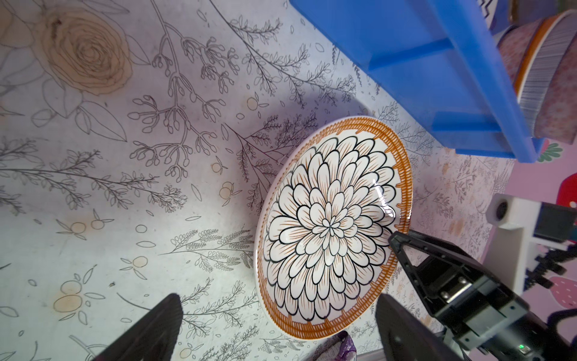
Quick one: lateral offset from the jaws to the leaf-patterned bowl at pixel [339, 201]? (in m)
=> Compared with the fingertips, the leaf-patterned bowl at pixel [339, 201] sits off to the side by 0.065 meters right.
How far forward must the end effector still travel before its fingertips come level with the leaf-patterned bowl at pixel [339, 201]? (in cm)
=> Ignoring sideways offset, the leaf-patterned bowl at pixel [339, 201] is ahead of the fingertips along the tool axis by 12.5 centimeters.
